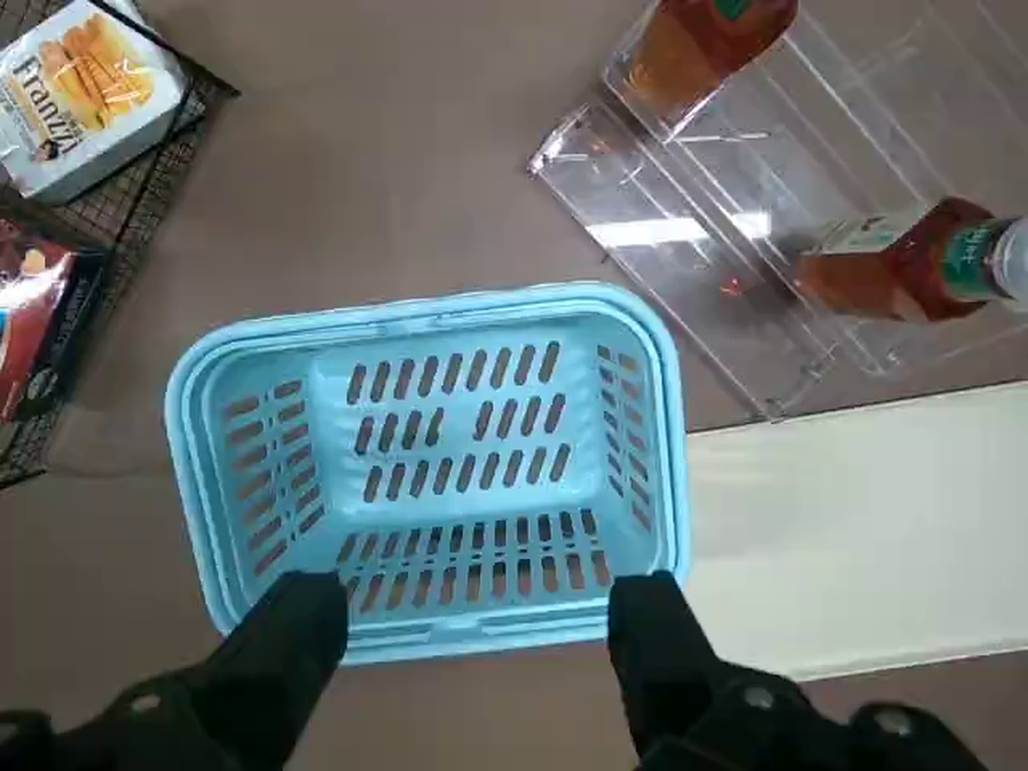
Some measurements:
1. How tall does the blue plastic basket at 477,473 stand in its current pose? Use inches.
7.1 in
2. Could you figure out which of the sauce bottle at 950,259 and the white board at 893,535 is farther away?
The white board
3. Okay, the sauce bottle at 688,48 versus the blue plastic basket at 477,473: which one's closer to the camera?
The sauce bottle
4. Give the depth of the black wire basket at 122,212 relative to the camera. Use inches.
21.0 in
